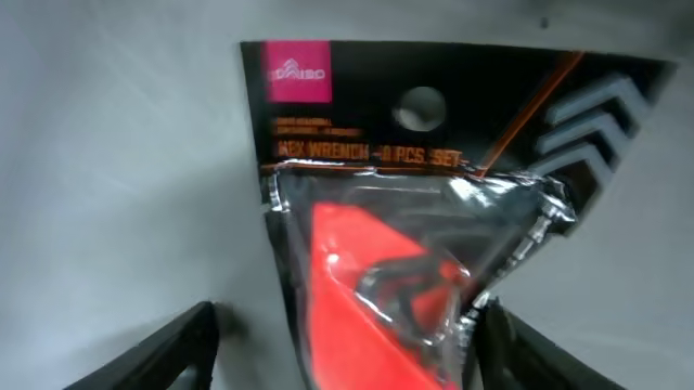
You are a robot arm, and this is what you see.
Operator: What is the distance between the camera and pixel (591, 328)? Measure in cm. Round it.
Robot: 10 centimetres.
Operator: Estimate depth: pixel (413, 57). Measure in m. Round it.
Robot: 0.09 metres.
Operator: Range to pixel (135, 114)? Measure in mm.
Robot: 92 millimetres.
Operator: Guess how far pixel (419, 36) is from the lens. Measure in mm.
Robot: 89 millimetres.
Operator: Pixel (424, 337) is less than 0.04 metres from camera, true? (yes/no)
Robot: No.
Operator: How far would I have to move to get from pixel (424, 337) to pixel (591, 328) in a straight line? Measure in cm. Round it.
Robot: 6 centimetres.
